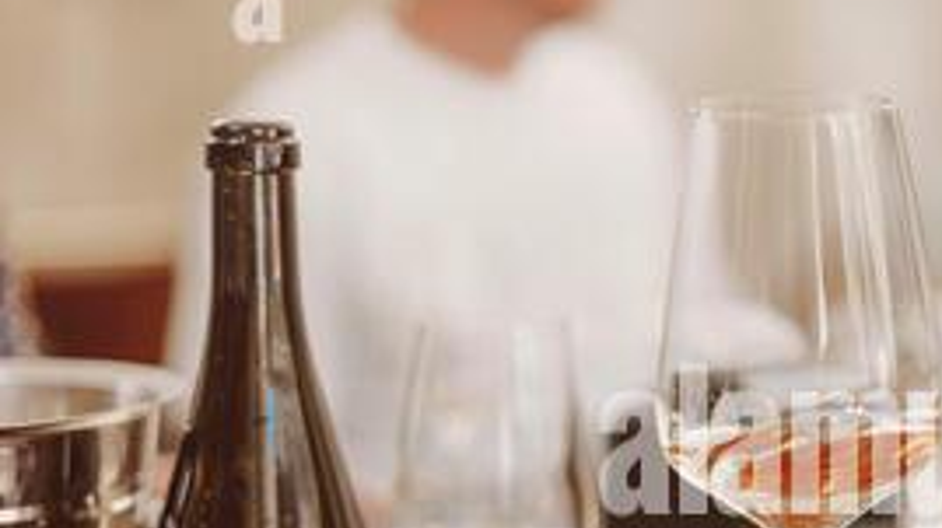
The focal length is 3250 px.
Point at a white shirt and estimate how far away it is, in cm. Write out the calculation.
Pixel: (460, 211)
Opposite edges: (180, 277), (674, 162)
Size in the image = √((674 - 180)² + (277 - 162)²) = 507 px
Real size ≈ 38.1 cm
Distance from the camera = focal length × real size / size in the image = 3250 × 38.1 / 507 = 244.2 cm
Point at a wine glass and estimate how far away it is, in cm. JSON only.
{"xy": [800, 417], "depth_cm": 103.1}
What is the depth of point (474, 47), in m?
2.492
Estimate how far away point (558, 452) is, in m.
1.243
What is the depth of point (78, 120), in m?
3.239
